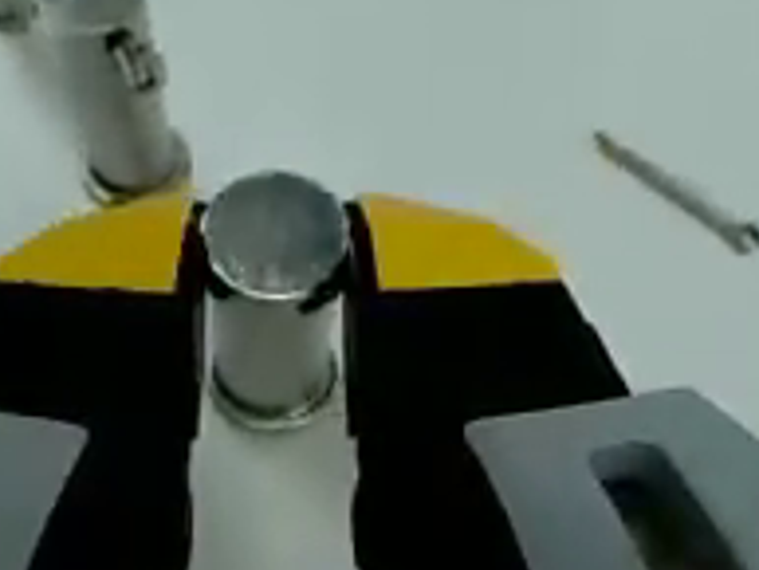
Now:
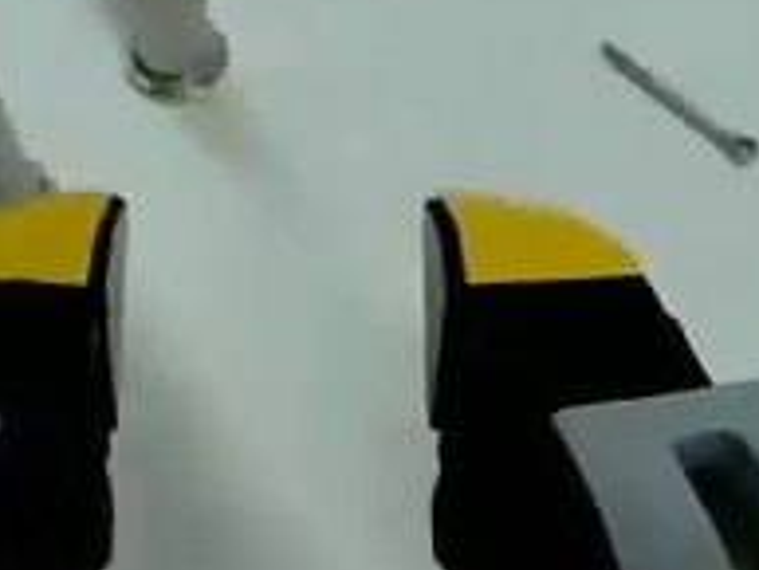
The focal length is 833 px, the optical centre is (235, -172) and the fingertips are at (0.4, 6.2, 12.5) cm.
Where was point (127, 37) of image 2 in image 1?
[84, 144]
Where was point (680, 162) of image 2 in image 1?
[682, 252]
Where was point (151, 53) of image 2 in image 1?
[109, 167]
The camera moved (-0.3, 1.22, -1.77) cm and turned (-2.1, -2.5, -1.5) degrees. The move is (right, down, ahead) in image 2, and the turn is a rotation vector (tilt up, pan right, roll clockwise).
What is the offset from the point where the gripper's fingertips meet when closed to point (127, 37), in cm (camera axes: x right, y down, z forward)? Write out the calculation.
Same point in image 1: (84, 144)
Lens distortion: too large to triangulate
Estimated depth ≈ 21.3 cm
Right of the camera ≈ -2.8 cm
Down from the camera ≈ 5.5 cm
From the fingertips = (right, down, depth) − fingertips = (-2.8, 5.5, 21.3) − (0.4, 6.2, 12.5) = (-3.2, -0.7, 8.8) cm
Between the fingers? no
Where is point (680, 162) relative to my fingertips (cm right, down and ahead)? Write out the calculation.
Same point in image 1: (682, 252)
Lens distortion: too large to triangulate
Estimated depth ≈ 17.1 cm
Right of the camera ≈ 10.9 cm
Down from the camera ≈ 8.2 cm
From the fingertips = (right, down, depth) − fingertips = (10.9, 8.2, 17.1) − (0.4, 6.2, 12.5) = (10.5, 2.0, 4.6) cm
Between the fingers? no
